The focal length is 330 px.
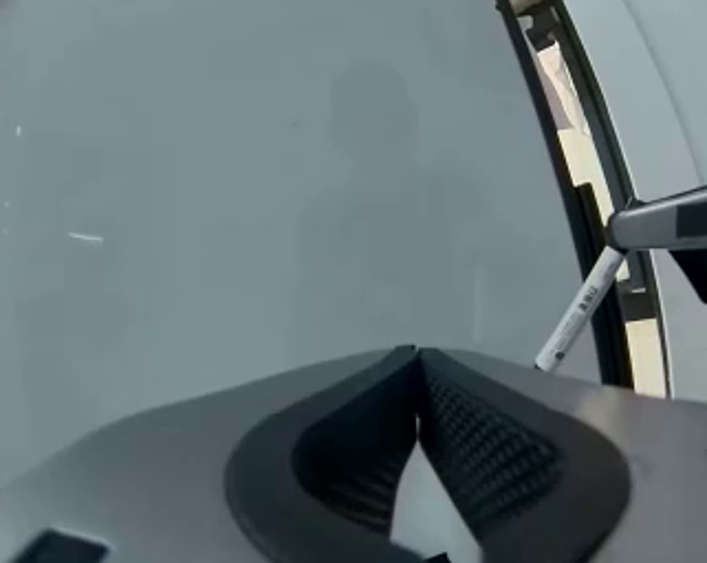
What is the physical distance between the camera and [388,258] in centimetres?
27.6

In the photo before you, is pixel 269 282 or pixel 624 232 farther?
pixel 269 282

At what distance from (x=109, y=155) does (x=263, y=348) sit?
207 millimetres

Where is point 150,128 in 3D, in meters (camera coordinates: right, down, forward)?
(-0.180, -0.119, 0.251)

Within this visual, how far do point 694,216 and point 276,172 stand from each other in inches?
11.65

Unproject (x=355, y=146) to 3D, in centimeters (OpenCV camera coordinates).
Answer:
(-0.1, -11.5, 27.1)

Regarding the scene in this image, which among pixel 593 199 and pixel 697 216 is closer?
pixel 697 216

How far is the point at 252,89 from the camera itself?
0.26 meters

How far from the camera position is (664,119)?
359 millimetres

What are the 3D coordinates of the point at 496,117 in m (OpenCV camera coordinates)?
(0.144, -0.162, 0.285)

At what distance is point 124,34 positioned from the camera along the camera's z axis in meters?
0.24

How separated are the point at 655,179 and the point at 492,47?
0.39 meters

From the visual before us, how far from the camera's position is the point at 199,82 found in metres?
0.25

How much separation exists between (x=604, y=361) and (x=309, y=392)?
0.35 metres

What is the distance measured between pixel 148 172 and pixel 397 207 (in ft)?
0.70

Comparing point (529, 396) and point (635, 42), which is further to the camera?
point (635, 42)

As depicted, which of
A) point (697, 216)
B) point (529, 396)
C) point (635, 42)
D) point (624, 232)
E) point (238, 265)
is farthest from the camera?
point (635, 42)

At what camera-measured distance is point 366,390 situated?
0.09 m

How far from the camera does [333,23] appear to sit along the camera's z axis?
26.4 cm

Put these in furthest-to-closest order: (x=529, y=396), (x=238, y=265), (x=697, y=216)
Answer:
(x=238, y=265) → (x=697, y=216) → (x=529, y=396)

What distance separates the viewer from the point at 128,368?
0.26m

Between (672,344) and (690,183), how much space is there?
285 millimetres

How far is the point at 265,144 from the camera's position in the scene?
10.33 inches
